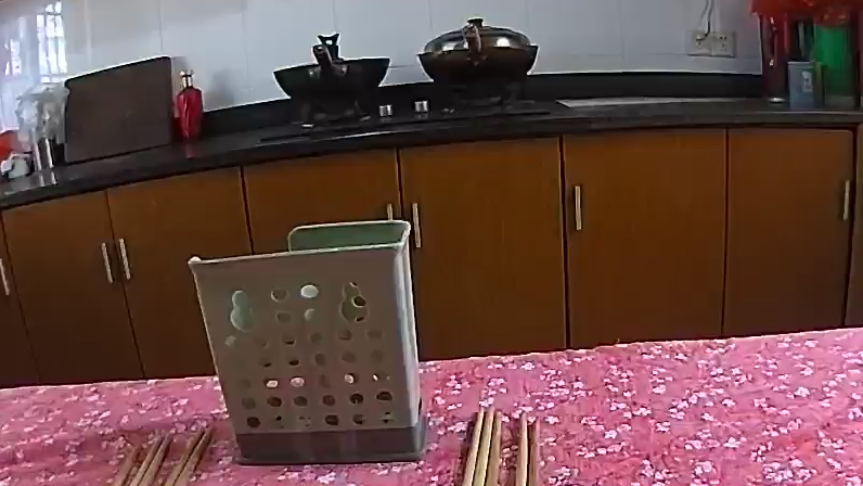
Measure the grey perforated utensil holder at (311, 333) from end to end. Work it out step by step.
True size ~ 15.7 cm
Opposite edges: (298, 227), (317, 462)
Size in pixels = sqrt((317 - 298)**2 + (462 - 227)**2) = 236 px
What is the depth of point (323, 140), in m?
1.492
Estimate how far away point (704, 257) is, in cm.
165.7
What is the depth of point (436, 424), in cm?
47.3
